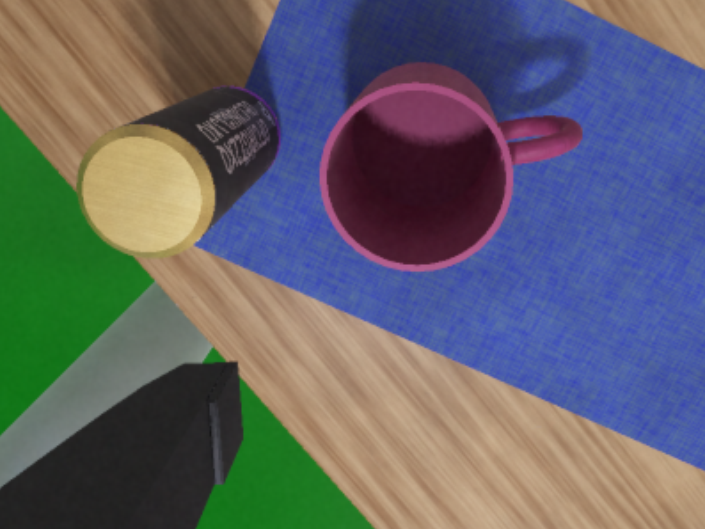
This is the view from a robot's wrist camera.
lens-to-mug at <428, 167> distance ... 41.6 cm
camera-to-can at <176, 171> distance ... 29.6 cm
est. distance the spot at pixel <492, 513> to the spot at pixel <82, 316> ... 119.5 cm
